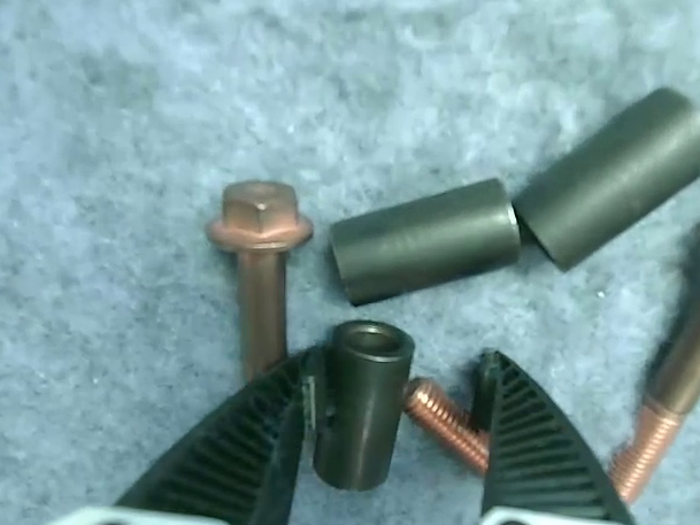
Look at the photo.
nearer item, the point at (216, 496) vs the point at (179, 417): point at (216, 496)
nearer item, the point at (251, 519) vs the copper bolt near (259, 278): point at (251, 519)
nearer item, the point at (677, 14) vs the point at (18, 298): point at (677, 14)
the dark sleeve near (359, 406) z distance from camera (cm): 10.4
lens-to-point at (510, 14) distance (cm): 9.4
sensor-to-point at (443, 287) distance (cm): 11.2
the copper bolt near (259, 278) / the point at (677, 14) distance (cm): 9.1
